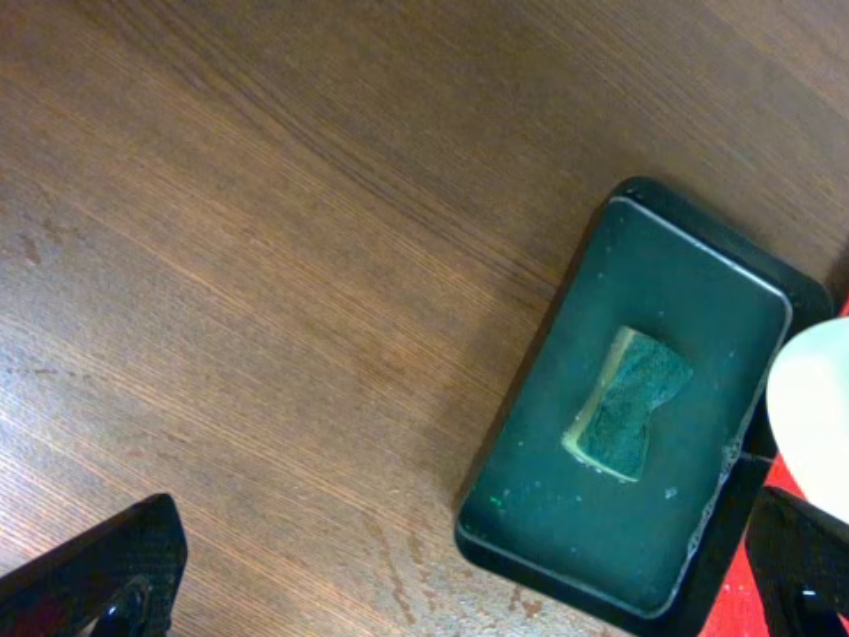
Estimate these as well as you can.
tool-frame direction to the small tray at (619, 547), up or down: down
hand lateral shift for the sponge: right by 12.2 centimeters
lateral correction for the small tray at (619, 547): right by 10.6 centimeters
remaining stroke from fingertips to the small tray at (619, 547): 22.2 centimeters
